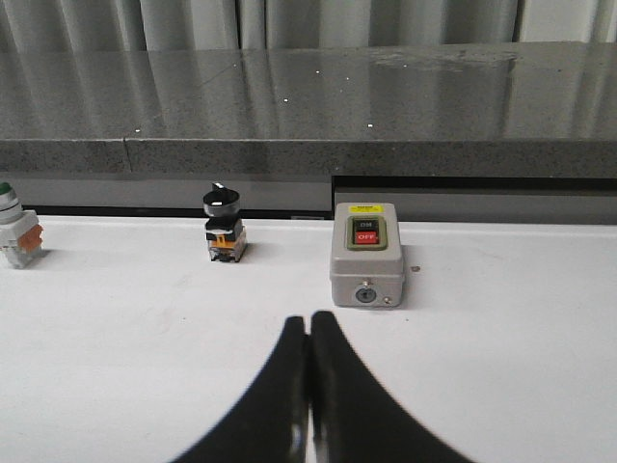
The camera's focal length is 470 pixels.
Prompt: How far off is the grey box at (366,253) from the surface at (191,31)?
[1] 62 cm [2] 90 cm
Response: 2

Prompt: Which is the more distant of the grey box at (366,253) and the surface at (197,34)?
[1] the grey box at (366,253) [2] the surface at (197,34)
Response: 2

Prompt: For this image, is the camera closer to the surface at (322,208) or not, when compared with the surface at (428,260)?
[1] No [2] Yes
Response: 1

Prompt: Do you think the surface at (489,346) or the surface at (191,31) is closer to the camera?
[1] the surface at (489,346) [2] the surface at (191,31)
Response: 1

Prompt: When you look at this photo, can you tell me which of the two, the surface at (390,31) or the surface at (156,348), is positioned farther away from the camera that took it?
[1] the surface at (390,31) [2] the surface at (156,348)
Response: 1

